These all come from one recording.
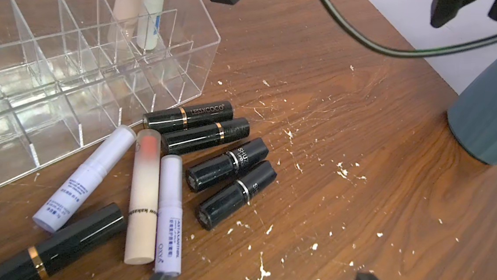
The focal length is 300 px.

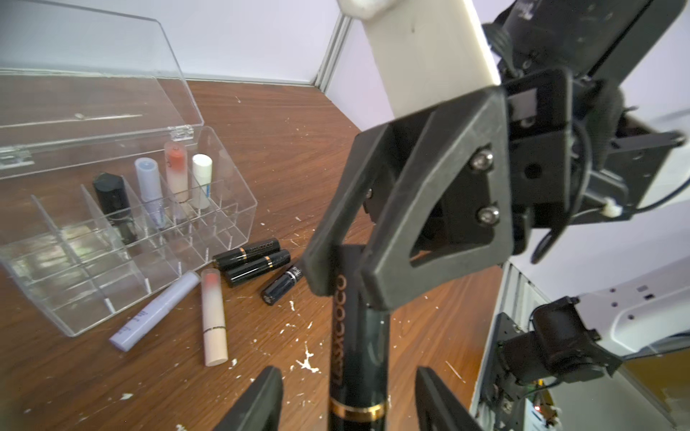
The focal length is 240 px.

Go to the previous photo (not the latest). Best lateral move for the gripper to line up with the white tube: left.
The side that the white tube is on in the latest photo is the left.
